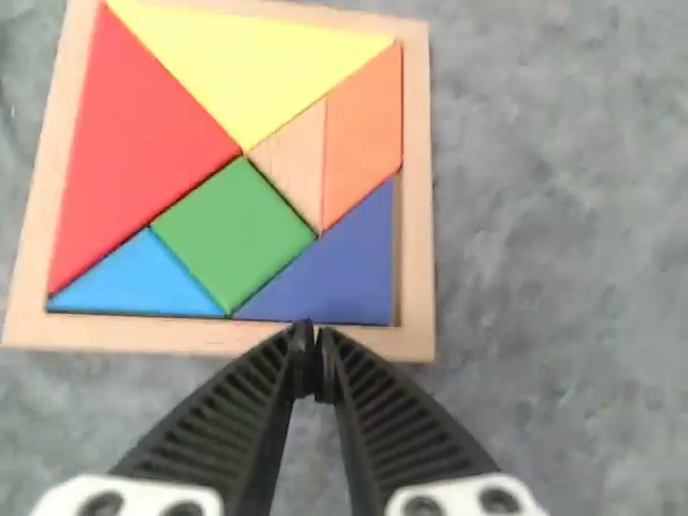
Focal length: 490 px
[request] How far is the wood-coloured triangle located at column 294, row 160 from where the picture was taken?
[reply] 0.159 m
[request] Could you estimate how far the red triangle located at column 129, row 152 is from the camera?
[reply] 0.148 m
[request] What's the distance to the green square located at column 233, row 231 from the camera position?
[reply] 0.147 m
